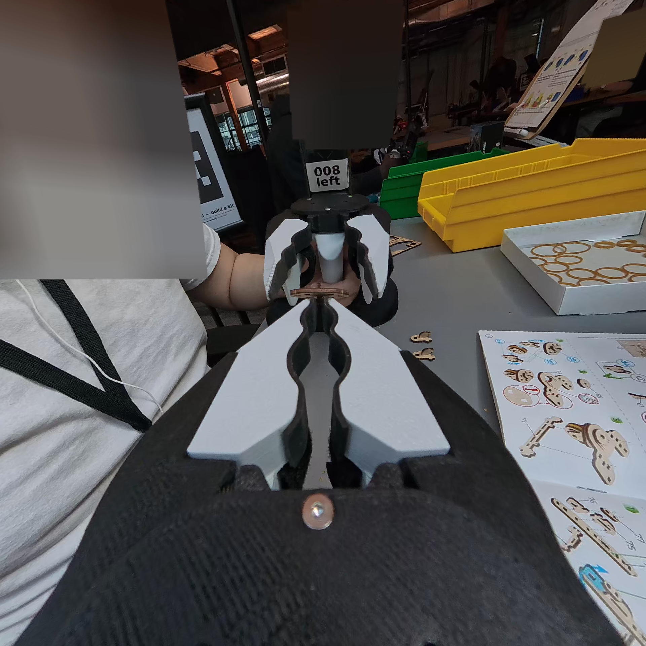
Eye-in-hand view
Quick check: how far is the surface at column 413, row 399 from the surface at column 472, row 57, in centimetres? 705.1
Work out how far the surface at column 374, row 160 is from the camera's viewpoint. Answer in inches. 45.8
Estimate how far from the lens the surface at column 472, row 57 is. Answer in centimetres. 471.4
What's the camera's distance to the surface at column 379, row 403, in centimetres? 7.6
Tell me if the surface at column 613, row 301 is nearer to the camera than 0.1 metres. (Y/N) N
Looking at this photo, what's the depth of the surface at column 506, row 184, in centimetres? 38.1
